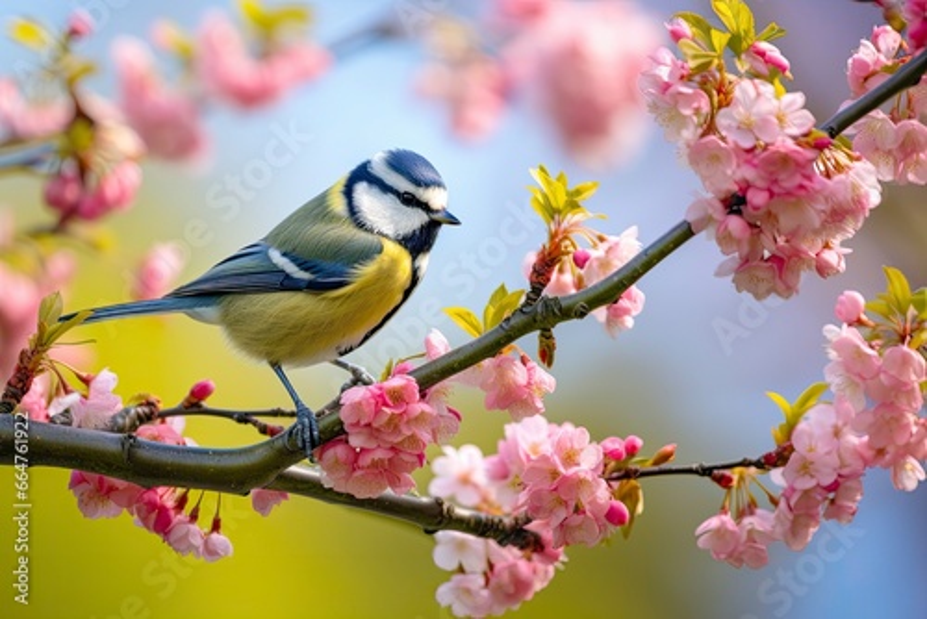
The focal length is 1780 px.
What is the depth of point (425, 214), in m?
0.529
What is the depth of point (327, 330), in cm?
52.0
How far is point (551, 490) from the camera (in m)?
0.429
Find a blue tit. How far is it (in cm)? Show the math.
Location: (319, 271)
Edges: (63, 319), (445, 189)
Span in the image = sqrt((445 - 63)^2 + (319 - 189)^2) = 404 px
Actual span ≈ 12.0 cm
Depth = focal length * actual span / span in the image = 1780 * 12.0 / 404 = 52.9 cm
